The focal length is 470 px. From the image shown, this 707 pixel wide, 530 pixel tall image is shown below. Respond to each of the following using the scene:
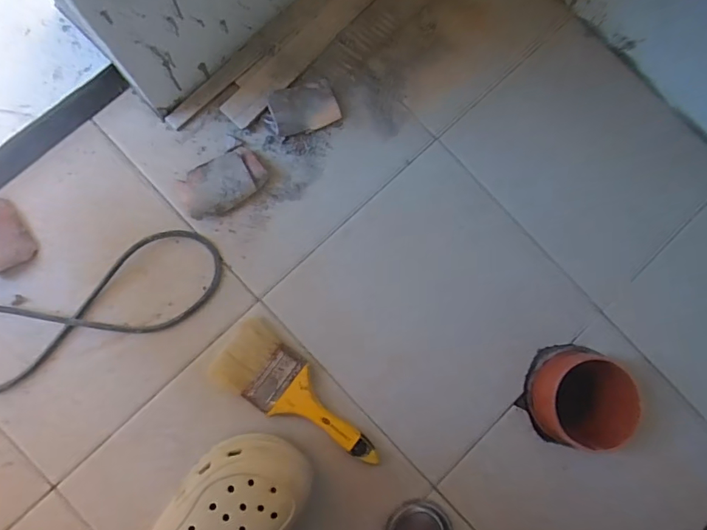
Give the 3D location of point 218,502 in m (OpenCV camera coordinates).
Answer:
(-0.135, 0.238, 0.472)

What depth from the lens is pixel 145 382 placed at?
1.743 feet

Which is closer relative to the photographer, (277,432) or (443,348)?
(277,432)

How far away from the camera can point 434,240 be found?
584mm

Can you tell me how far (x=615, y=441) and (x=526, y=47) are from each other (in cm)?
48.0

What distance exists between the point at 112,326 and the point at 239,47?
357 millimetres

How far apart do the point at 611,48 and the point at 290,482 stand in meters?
0.640

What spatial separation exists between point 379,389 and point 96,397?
320 mm

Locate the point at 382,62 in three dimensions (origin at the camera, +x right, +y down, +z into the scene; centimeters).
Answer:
(3.5, -24.9, 58.2)

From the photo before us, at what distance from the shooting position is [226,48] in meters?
0.543

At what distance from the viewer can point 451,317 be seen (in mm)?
581

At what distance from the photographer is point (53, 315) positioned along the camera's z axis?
0.528 meters

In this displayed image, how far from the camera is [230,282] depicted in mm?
550

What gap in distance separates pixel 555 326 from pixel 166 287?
46.1 centimetres

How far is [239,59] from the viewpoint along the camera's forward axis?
56.6 cm

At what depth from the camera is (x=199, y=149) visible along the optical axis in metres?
0.561

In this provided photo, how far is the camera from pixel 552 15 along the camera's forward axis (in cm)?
59.1

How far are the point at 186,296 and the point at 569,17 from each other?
58.4 centimetres

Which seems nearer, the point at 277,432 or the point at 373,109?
the point at 277,432

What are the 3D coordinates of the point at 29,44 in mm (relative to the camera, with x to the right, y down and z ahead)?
(-363, -248, 529)
